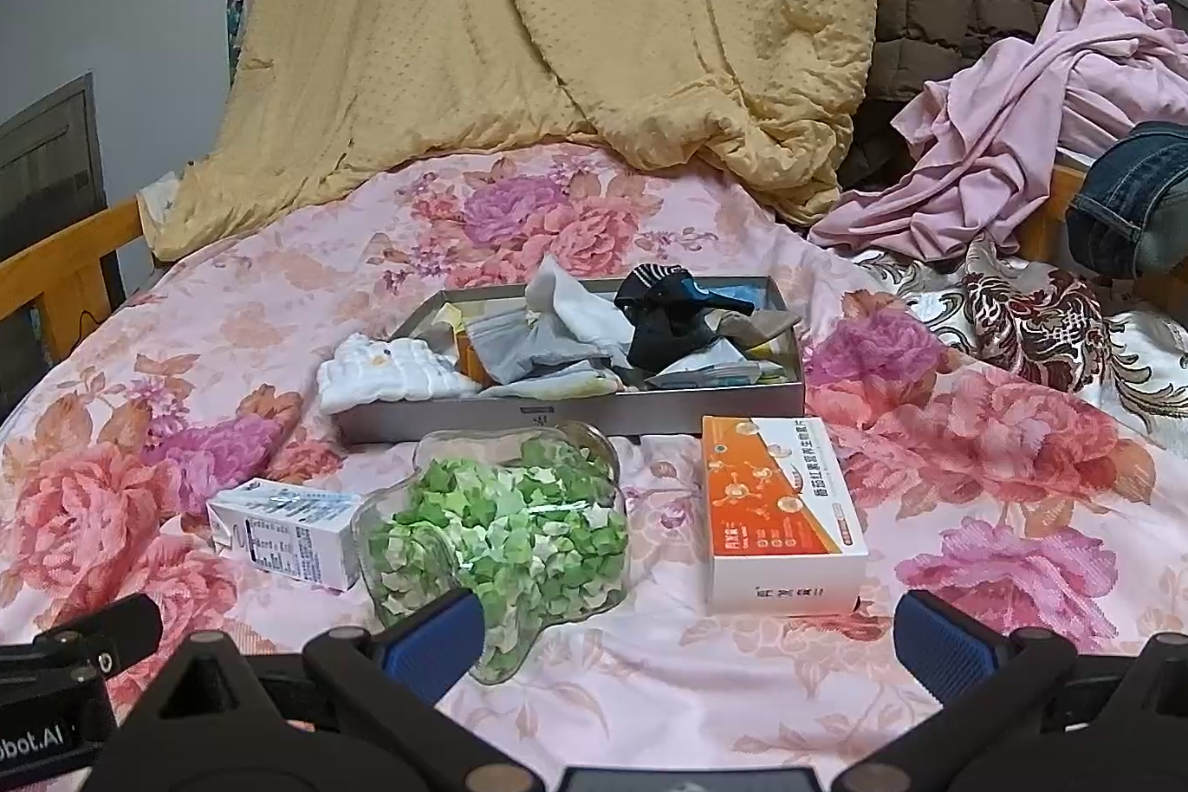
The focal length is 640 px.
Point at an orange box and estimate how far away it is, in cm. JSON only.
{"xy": [789, 551], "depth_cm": 30.4}
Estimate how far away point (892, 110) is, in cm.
77.4
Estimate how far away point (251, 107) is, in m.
0.87
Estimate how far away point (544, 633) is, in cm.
30.6
